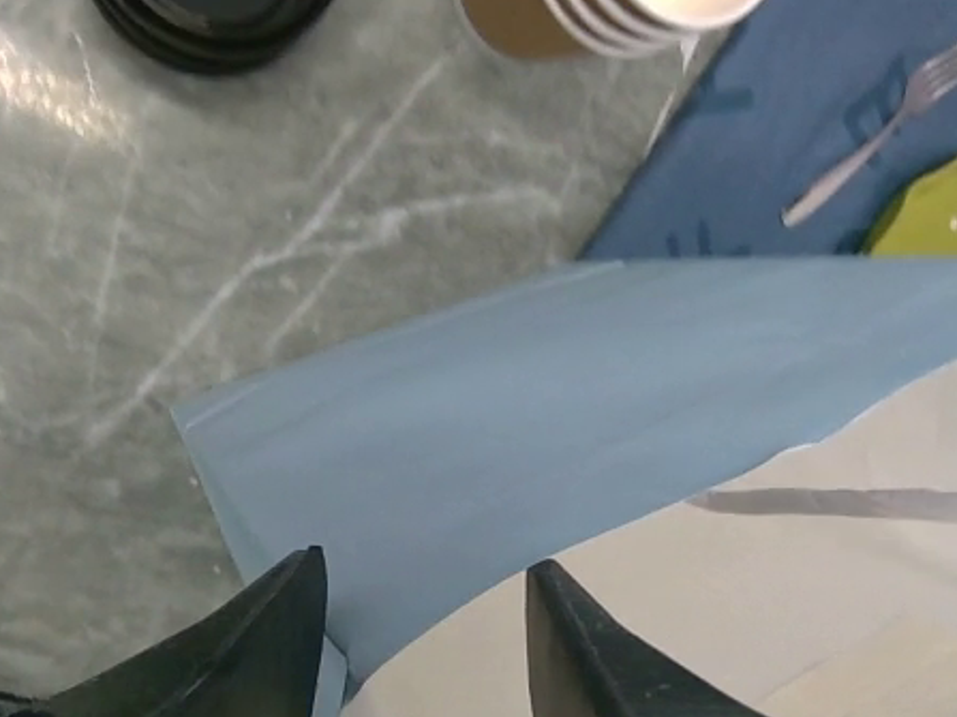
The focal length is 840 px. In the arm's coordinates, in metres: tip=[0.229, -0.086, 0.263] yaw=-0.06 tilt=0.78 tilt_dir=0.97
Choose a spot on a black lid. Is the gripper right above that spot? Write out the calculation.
Black lid: pixel (206, 13)
Spot straight below the gripper: (188, 392)
Error right in the picture ≈ 0.006 m
Error up in the picture ≈ 0.142 m
Picture right, in the arm's axes = (cos(yaw), sin(yaw)) = (cos(-0.06), sin(-0.06)) = (0.998, -0.060)
Picture up, in the arm's axes = (-sin(yaw), cos(yaw)) = (0.060, 0.998)
Move = error right × picture right + error up × picture up = 0.006 × (0.998, -0.060) + 0.142 × (0.060, 0.998) = (0.015, 0.141) m
Goal = tip + move = (0.229, -0.086) + (0.015, 0.141) = (0.244, 0.055) m
Length of the move = √(0.015² + 0.141²) = 0.142 m
Lined up (within 0.02 m)? 0.142 ≥ 0.02, so no
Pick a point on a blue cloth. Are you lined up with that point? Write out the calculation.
Blue cloth: pixel (806, 82)
Spot straight below the gripper: (188, 392)
Error right in the picture ≈ 0.330 m
Error up in the picture ≈ 0.157 m
Picture right, in the arm's axes = (cos(yaw), sin(yaw)) = (cos(-0.06), sin(-0.06)) = (0.998, -0.060)
Picture up, in the arm's axes = (-sin(yaw), cos(yaw)) = (0.060, 0.998)
Move = error right × picture right + error up × picture up = 0.330 × (0.998, -0.060) + 0.157 × (0.060, 0.998) = (0.339, 0.137) m
Goal = tip + move = (0.229, -0.086) + (0.339, 0.137) = (0.568, 0.051) m
Length of the move = √(0.339² + 0.137²) = 0.366 m
Lined up (within 0.02 m)? 0.366 ≥ 0.02, so no
